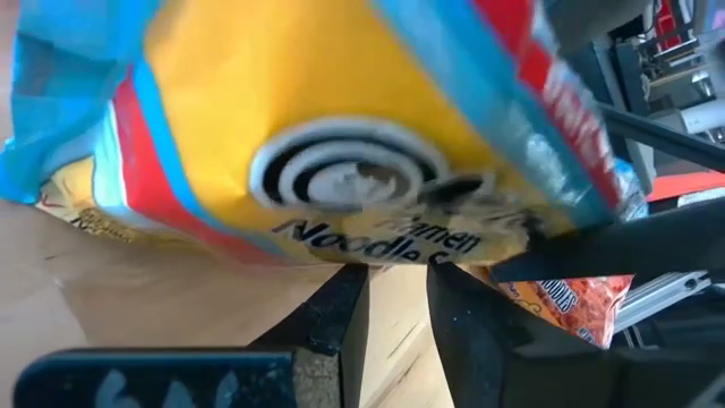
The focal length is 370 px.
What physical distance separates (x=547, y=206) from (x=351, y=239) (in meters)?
0.041

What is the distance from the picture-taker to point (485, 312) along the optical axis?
7.0 cm

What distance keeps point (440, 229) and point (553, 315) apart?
183mm

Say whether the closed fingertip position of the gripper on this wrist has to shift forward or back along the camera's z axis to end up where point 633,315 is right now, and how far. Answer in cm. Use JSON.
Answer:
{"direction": "forward", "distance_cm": 24.0}

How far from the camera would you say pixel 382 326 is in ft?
0.526

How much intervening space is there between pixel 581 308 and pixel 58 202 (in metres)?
0.256

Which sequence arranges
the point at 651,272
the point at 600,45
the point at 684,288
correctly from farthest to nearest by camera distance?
the point at 600,45
the point at 684,288
the point at 651,272

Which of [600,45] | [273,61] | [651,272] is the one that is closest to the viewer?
[273,61]

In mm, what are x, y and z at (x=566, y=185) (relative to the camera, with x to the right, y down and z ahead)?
(38, -4, 69)

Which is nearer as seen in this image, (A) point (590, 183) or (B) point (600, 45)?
(A) point (590, 183)

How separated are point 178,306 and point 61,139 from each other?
0.168 ft

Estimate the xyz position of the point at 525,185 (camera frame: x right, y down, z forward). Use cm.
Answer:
(3.0, -0.4, 6.8)

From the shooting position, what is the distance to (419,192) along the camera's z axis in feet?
0.213

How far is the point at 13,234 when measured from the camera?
8.1 centimetres

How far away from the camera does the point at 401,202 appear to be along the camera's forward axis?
0.067m

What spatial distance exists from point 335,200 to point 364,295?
30 millimetres

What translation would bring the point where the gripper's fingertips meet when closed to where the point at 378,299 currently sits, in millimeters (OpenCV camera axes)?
(-4, 22, 54)

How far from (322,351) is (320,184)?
2.7 cm

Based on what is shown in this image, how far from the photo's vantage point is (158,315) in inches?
3.86

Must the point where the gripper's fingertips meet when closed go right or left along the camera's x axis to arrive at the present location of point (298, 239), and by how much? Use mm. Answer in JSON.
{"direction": "left", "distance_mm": 24}

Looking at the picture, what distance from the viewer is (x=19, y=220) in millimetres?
83

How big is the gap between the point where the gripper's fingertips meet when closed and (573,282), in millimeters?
168

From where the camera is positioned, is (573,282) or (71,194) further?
(573,282)

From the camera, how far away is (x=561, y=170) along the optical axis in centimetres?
6.6

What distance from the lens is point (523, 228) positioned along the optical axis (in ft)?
0.258

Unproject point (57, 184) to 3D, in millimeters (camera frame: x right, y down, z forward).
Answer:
(-69, -5, 81)
